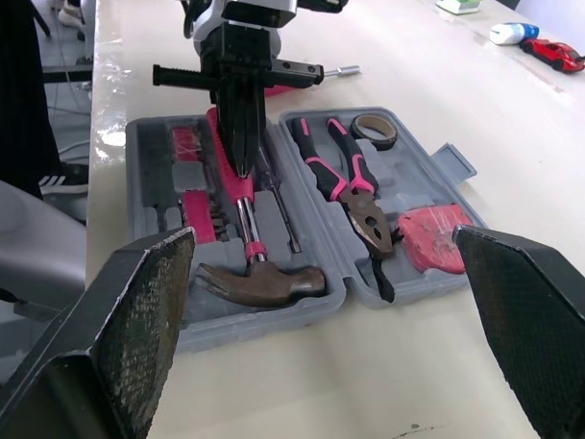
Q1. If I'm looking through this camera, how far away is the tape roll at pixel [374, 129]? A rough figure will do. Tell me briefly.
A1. 35cm from the camera.

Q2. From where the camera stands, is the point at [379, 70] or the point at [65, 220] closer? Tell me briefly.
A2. The point at [65, 220], I think.

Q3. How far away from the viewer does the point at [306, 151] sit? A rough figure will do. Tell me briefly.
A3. Approximately 31cm.

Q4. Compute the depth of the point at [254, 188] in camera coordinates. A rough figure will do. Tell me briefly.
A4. Approximately 28cm.

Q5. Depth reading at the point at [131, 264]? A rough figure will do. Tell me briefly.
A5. Roughly 7cm from the viewpoint.

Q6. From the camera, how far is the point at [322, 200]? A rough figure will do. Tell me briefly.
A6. 27cm, roughly.

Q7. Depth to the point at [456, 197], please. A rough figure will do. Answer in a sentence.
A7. That's 29cm.

